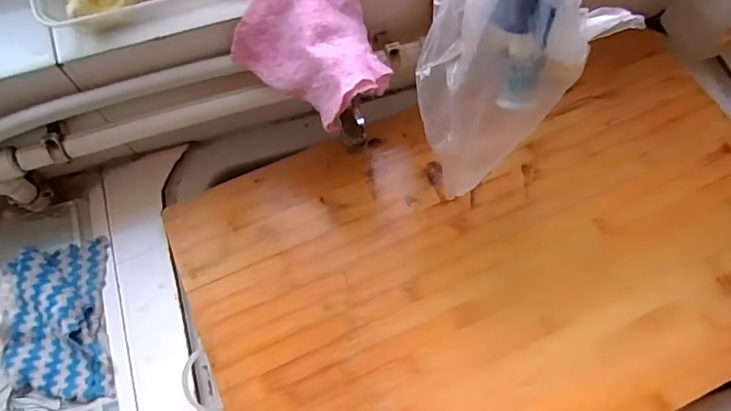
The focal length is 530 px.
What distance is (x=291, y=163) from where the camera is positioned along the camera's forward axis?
1.712 ft

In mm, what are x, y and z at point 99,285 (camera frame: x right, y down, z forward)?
(-246, 74, 479)

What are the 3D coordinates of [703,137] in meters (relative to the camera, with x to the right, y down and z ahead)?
(0.333, -0.067, 0.526)

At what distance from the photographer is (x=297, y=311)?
449mm

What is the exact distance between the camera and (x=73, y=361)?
44.9cm

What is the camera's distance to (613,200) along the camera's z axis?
19.64 inches

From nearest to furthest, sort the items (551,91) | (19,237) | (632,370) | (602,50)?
1. (551,91)
2. (632,370)
3. (19,237)
4. (602,50)

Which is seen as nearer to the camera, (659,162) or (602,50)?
(659,162)

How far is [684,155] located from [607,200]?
9.6cm

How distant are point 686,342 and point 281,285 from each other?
0.347 metres

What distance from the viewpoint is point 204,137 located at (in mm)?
545

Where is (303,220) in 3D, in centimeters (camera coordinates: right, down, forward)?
(-5.8, 1.5, 49.2)

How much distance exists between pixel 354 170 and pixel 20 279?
1.042 ft

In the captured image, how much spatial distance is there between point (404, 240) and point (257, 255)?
0.443 ft

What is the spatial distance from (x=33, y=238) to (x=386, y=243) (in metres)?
0.339

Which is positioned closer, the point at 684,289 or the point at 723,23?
the point at 684,289

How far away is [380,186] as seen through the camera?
0.504 metres

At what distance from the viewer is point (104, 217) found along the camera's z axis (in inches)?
19.93

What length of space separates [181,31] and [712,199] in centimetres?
50.1

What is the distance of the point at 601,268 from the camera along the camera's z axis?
1.550 feet

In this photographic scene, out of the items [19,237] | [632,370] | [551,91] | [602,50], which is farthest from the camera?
[602,50]

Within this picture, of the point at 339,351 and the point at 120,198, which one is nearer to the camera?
the point at 339,351

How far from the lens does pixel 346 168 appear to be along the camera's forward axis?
0.511m
